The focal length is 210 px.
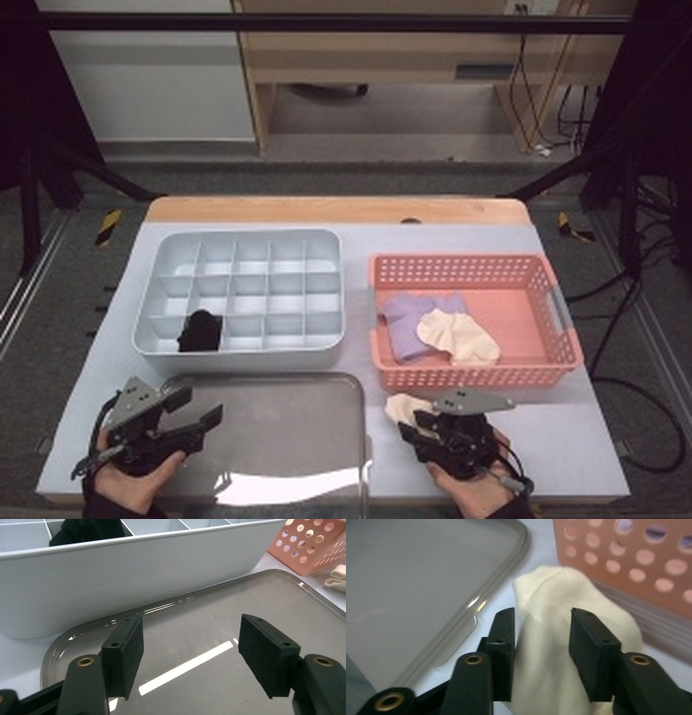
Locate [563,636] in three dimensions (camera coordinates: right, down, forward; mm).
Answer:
(23, 10, 108)

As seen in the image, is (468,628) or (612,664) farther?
(468,628)

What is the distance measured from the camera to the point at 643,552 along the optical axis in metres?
0.11

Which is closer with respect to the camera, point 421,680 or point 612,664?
point 612,664

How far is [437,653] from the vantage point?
148 millimetres

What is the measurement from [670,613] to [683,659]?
0.096 feet

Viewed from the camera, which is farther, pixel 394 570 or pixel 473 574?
pixel 394 570

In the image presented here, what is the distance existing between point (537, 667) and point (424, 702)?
0.163ft

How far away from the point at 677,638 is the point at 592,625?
0.08 metres

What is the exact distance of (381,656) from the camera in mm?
155

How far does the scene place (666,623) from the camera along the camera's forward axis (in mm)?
127

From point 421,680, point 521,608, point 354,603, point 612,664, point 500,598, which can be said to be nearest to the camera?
point 612,664

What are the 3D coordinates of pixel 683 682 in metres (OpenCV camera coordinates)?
(0.088, 0.035, 0.111)

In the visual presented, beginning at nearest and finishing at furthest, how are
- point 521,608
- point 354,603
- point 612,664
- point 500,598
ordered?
point 612,664 < point 521,608 < point 500,598 < point 354,603

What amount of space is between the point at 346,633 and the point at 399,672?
0.07m

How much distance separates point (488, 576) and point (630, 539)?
0.349ft

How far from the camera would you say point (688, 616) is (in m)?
0.12

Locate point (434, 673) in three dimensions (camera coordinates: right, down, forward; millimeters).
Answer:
(-55, 37, 141)

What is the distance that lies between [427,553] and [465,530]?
43mm

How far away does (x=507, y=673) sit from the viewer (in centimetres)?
7.5

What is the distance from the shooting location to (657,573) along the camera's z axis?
11.1cm

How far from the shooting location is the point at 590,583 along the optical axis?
0.12m

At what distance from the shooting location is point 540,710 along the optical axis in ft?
0.31
